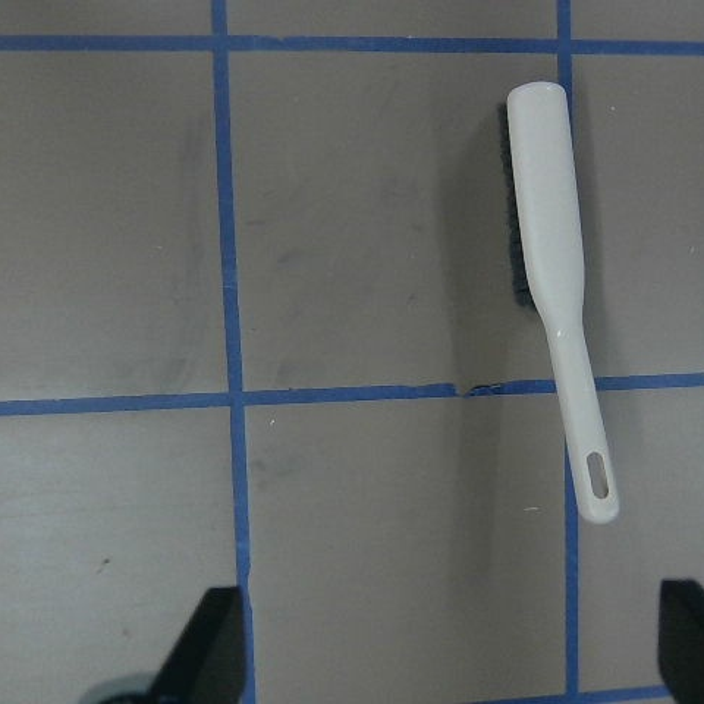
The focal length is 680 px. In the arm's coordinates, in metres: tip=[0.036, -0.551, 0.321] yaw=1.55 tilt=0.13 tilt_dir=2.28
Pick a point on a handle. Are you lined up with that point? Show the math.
Handle: pixel (588, 451)
Where the gripper would land: (373, 431)
Gap right in the picture ≈ 0.127 m
Gap up in the picture ≈ -0.006 m
Picture right, in the arm's axes = (cos(yaw), sin(yaw)) = (cos(1.55), sin(1.55)) = (0.021, 1.000)
Picture up, in the arm's axes = (-sin(yaw), cos(yaw)) = (-1.000, 0.021)
Move = gap right × picture right + gap up × picture up = 0.127 × (0.021, 1.000) + (-0.006) × (-1.000, 0.021) = (0.009, 0.127) m
Target = tip + move = (0.036, -0.551) + (0.009, 0.127) = (0.045, -0.424) m
Length of the move = √(0.009² + 0.127²) = 0.127 m
Lined up (within 0.02 m)? 0.127 ≥ 0.02, so no
